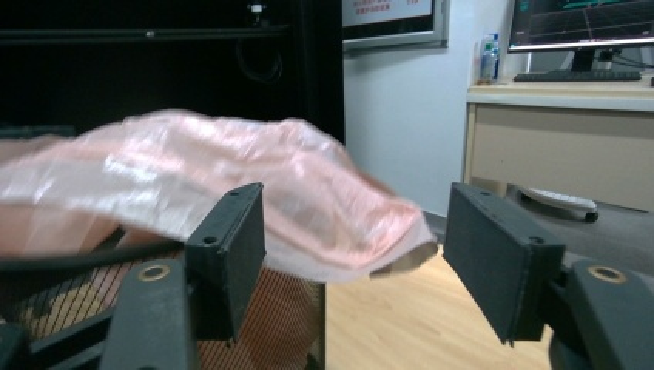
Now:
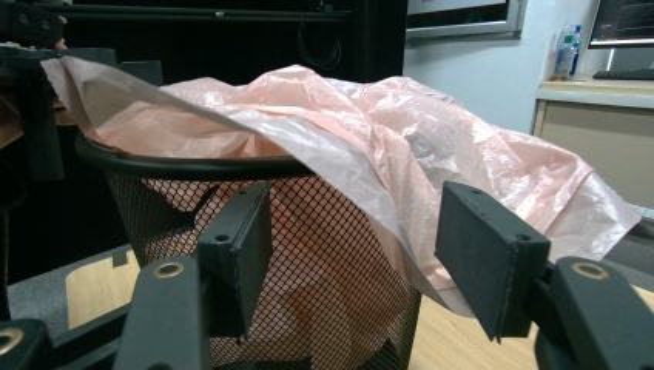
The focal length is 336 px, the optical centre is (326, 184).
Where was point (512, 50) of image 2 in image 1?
[441, 57]
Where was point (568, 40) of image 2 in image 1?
[488, 48]
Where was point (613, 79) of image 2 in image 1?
[530, 81]
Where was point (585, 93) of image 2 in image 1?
[508, 95]
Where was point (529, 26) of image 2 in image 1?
[454, 36]
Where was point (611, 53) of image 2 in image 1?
[528, 57]
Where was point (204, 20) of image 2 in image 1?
[134, 42]
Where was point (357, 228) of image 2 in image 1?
hidden
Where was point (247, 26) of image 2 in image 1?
[182, 45]
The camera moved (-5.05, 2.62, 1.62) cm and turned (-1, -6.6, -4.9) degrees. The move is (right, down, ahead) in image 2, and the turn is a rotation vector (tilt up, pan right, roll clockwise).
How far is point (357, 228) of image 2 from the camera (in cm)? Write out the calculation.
Match in image 1: hidden, so can't triangulate
Depth by eye ≈ 18.6 cm
